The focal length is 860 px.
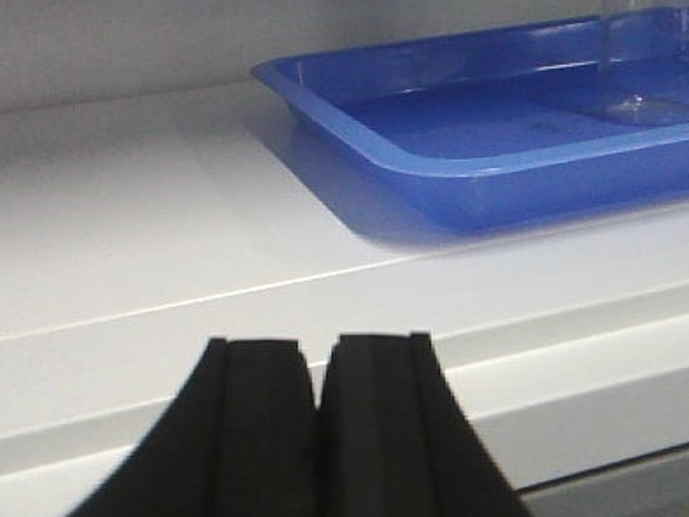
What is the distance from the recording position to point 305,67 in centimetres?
51.0

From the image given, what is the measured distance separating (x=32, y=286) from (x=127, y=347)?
0.220 ft

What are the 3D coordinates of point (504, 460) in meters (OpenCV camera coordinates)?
(0.041, 0.052, 0.233)

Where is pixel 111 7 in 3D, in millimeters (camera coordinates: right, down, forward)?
(-161, -173, 583)

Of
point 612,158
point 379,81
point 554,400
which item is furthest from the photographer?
point 379,81

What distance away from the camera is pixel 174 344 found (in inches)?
10.20

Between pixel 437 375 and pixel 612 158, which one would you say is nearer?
pixel 437 375

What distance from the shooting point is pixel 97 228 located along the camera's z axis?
355 mm

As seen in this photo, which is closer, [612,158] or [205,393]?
[205,393]

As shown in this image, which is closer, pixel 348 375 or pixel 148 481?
pixel 148 481

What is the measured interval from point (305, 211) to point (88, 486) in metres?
0.16

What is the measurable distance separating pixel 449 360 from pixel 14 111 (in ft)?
1.46

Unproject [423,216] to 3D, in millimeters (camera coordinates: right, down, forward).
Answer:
(30, -16, 333)

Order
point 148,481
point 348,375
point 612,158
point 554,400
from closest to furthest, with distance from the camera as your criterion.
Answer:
point 148,481 → point 348,375 → point 554,400 → point 612,158

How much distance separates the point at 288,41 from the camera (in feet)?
2.06

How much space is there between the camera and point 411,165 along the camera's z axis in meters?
0.30

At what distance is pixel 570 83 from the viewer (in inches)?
20.30

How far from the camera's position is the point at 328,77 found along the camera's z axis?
51.4cm

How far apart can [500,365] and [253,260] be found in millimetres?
104

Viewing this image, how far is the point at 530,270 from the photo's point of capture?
28.7 centimetres

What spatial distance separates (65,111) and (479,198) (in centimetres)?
37.1

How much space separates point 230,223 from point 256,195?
3.4cm

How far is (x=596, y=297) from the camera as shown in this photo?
0.27 m
